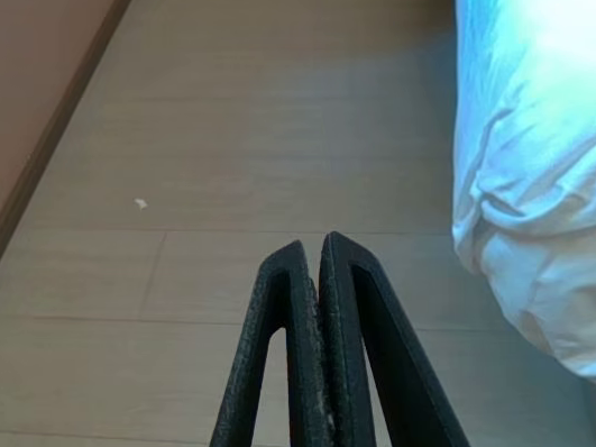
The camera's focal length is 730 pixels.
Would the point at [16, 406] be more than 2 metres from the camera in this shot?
no
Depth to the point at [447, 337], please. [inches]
The camera is 39.3 inches from the point at [447, 337].
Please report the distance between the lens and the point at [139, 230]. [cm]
120.2 centimetres.
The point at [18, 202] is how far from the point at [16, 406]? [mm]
I get 418 millimetres.
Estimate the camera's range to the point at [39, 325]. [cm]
That's 104.4 centimetres.
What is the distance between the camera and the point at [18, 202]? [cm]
Looks like 123.2 centimetres.
